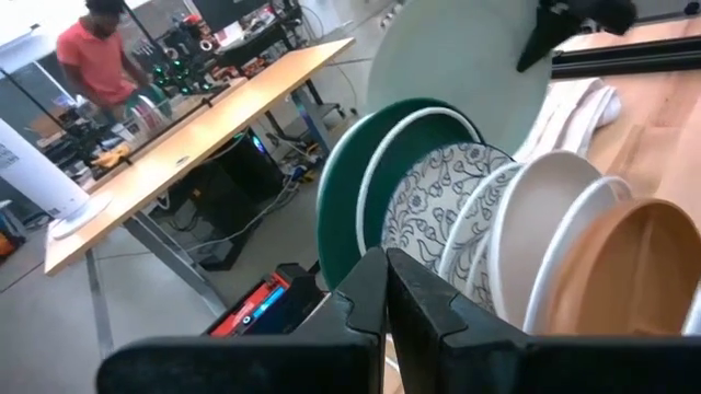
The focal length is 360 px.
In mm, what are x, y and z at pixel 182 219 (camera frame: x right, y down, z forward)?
(-1026, 113, 2118)

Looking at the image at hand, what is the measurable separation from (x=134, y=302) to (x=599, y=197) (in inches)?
113.97

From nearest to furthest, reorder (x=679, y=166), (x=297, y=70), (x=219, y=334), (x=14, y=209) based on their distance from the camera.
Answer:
1. (x=679, y=166)
2. (x=219, y=334)
3. (x=297, y=70)
4. (x=14, y=209)

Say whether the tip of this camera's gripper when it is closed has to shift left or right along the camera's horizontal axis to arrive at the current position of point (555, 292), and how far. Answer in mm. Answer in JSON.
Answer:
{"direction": "right", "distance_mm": 119}

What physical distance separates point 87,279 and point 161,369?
3.92 meters

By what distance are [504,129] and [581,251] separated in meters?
0.29

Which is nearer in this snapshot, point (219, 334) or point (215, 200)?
point (219, 334)

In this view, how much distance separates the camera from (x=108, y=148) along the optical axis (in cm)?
229.1

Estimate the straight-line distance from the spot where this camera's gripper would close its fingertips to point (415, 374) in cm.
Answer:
4.0

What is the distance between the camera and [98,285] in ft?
9.57

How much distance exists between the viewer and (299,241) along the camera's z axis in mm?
2164

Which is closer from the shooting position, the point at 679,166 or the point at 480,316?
the point at 480,316

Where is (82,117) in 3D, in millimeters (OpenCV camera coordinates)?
(-1822, -558, 2361)

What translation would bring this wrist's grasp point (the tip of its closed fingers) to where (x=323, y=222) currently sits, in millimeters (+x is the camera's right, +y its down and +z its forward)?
(-36, 0, 203)

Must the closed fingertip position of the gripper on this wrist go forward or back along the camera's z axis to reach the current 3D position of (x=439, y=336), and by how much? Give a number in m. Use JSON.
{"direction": "back", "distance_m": 0.050}

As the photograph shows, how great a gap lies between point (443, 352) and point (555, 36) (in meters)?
0.48

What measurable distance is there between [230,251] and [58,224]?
88.4cm

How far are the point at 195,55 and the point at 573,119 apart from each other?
9.229ft

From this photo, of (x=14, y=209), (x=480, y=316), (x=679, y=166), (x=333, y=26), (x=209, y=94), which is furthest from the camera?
(x=333, y=26)

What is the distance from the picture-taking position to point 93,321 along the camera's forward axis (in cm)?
253.7

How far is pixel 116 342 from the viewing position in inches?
87.16

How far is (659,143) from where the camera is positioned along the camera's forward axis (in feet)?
1.55

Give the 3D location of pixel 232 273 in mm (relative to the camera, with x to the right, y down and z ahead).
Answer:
(-755, 453, 2213)

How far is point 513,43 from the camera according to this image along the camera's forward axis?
43.8cm

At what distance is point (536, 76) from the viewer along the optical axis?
0.47 metres

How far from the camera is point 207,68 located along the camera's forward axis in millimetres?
2673

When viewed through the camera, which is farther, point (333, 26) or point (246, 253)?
point (333, 26)
